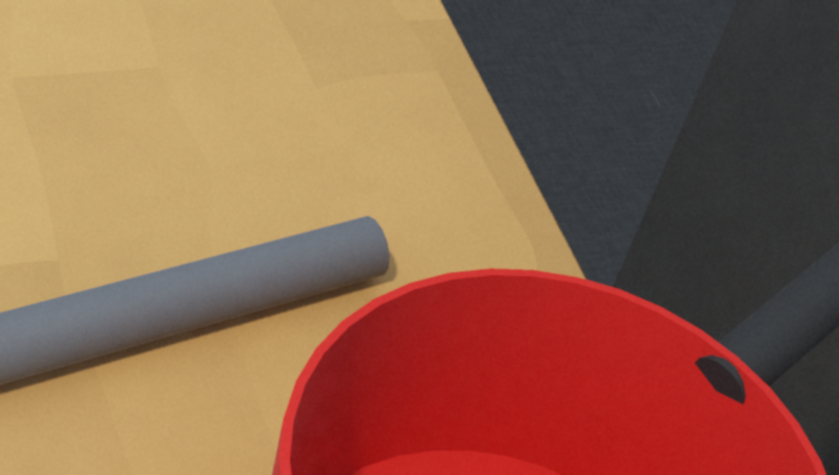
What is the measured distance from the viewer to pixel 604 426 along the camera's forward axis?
570mm

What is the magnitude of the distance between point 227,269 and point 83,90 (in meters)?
0.138

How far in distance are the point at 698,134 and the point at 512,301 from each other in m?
0.469

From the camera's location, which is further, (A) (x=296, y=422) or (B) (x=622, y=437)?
(B) (x=622, y=437)

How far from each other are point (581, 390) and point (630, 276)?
514 mm

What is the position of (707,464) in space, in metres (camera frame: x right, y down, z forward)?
(0.097, 0.077, 0.546)

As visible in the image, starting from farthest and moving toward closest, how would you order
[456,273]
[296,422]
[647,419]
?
[647,419] → [456,273] → [296,422]

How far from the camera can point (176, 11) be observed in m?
0.741

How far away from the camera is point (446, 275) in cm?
52.2

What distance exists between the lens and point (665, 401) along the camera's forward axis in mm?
549

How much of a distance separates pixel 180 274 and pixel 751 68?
442 millimetres

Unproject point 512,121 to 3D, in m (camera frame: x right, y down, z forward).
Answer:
(0.116, -0.144, 2.004)

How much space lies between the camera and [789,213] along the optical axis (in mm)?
897

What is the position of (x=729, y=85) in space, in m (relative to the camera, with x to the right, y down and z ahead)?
(0.180, -0.088, 0.941)

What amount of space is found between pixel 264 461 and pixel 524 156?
4.628ft

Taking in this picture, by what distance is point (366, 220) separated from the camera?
0.635m

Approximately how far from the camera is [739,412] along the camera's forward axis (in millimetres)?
527

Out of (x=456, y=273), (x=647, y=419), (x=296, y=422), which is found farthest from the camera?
(x=647, y=419)

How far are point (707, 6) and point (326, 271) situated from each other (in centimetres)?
174.9

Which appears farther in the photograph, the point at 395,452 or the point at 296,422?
the point at 395,452

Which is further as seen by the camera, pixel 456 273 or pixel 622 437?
pixel 622 437

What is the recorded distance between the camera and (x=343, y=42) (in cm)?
75.1

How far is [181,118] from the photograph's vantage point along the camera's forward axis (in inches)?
27.18
